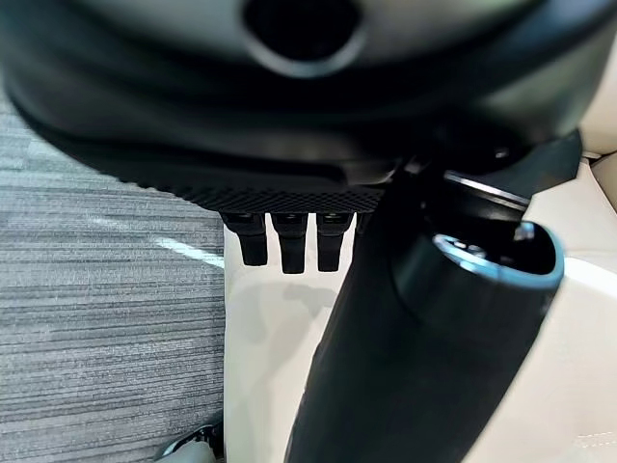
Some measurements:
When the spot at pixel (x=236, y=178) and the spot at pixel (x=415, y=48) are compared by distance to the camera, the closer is the spot at pixel (x=415, y=48).
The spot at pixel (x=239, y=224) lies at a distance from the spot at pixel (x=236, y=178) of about 0.06 m.
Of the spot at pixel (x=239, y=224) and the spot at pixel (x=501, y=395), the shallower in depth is the spot at pixel (x=501, y=395).
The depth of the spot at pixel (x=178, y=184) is 0.07 m.
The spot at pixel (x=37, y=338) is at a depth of 0.64 m.
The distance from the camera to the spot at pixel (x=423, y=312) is 0.07 m.
